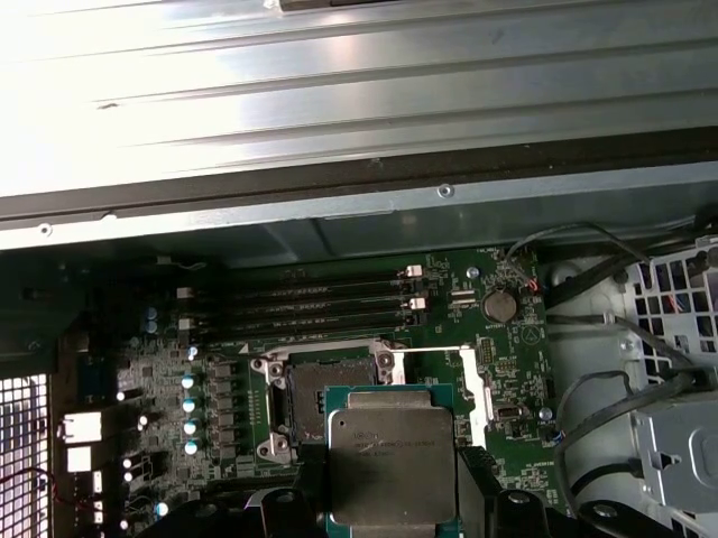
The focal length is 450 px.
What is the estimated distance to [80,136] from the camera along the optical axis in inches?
13.07

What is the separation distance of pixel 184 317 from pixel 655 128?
351 millimetres

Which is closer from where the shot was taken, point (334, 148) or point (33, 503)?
point (33, 503)

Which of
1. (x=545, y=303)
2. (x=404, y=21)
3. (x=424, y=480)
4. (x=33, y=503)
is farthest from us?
(x=404, y=21)

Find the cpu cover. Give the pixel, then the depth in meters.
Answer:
(475, 387), 0.256 meters

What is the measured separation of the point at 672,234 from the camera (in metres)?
0.273

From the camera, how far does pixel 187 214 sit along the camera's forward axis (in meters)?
0.151

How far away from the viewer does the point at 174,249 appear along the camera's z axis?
23.9 centimetres

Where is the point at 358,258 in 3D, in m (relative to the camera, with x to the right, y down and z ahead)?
(-0.001, -0.011, 0.296)

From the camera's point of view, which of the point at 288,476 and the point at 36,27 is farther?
the point at 36,27

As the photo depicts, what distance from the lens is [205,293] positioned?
0.293m

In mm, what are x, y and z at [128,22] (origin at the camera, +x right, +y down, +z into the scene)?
(-179, -196, 341)

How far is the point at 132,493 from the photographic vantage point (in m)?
0.279

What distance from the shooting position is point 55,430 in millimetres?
258

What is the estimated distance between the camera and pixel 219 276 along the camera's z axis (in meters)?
0.298

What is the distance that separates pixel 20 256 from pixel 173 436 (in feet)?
0.479

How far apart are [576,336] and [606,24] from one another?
0.763 ft

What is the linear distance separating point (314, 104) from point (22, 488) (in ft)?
0.974
